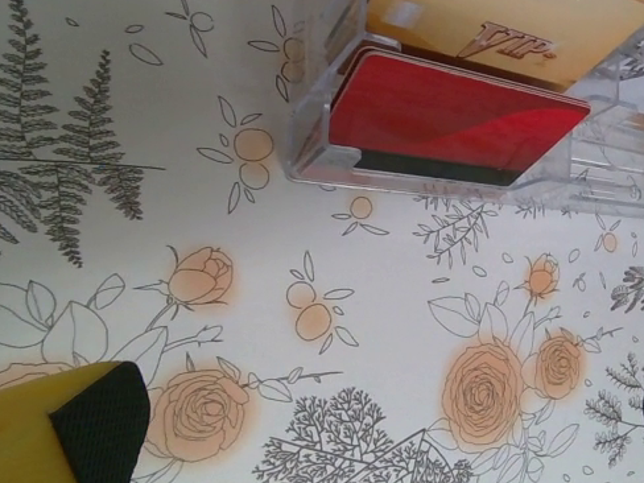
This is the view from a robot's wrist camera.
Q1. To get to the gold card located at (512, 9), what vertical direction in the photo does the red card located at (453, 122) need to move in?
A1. up

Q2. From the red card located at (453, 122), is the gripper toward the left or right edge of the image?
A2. left

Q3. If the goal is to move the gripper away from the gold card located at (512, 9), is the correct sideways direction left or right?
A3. left

